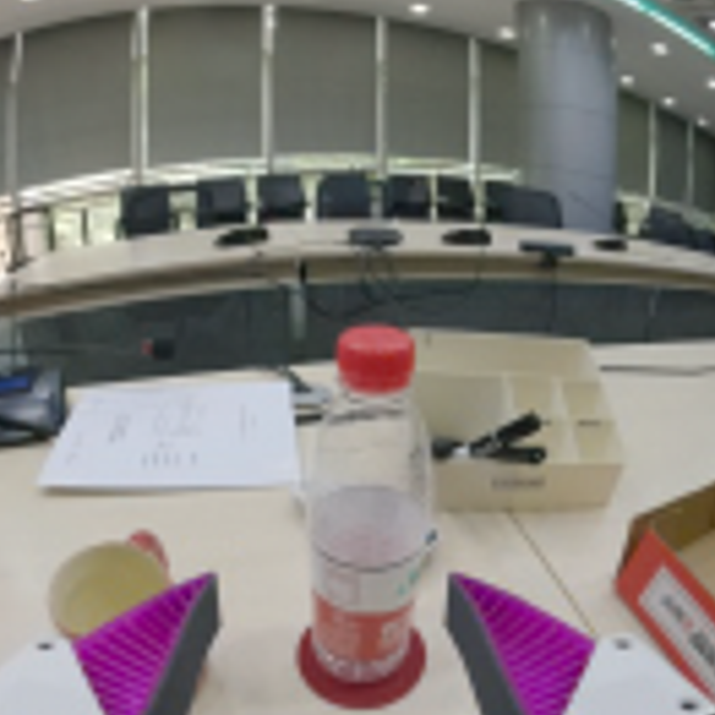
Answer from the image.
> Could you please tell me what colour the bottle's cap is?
The bottle's cap is red.
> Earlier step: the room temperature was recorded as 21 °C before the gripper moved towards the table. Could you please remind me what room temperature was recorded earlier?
It was 21 °C.
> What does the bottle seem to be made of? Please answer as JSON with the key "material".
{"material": "clear plastic"}
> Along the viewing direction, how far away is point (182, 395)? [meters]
0.61 m
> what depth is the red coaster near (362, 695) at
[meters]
0.25 m
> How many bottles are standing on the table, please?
There is one bottle on the table.
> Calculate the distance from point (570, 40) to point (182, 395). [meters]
4.61 m
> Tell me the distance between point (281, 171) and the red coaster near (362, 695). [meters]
5.27 m
